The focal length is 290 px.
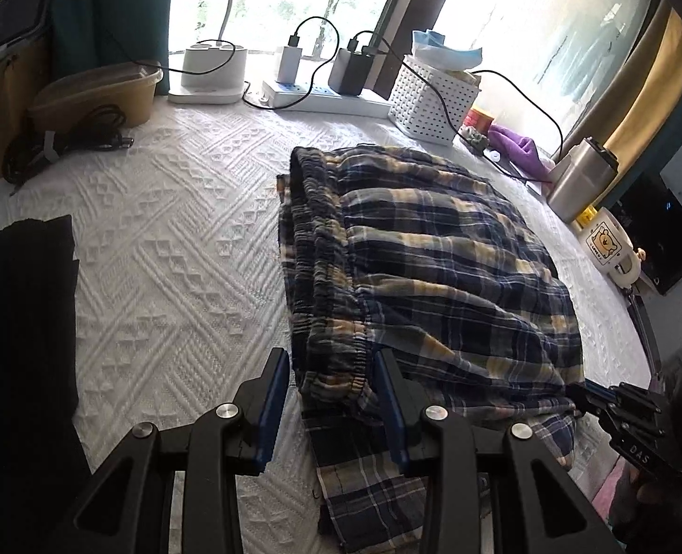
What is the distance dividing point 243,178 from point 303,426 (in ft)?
0.621

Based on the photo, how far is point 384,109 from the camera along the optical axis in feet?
1.275

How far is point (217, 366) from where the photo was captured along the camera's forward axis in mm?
130

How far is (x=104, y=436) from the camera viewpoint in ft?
0.281

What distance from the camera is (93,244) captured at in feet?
0.453

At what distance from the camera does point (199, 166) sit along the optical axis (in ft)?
0.698

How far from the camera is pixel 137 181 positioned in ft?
0.595

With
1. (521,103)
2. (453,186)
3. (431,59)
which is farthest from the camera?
(521,103)

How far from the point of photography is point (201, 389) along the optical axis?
0.393ft

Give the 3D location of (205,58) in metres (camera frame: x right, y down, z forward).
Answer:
(-0.173, -0.289, 0.268)

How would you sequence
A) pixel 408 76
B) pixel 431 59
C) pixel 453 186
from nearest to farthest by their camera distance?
pixel 453 186
pixel 431 59
pixel 408 76

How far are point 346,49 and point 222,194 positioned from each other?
29.1 centimetres

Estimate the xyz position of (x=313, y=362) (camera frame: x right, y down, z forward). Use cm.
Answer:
(-1.2, 3.7, 12.1)

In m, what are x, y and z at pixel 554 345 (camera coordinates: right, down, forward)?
(0.155, 0.048, 0.164)

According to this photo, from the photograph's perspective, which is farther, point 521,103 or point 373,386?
point 521,103

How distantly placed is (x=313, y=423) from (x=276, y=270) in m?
0.094

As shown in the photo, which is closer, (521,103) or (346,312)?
(346,312)

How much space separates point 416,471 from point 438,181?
193mm

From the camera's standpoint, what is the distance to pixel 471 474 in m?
0.051

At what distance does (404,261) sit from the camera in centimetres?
14.6

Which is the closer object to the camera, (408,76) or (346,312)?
(346,312)

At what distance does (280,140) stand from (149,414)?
268 millimetres

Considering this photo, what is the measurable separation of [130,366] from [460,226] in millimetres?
208
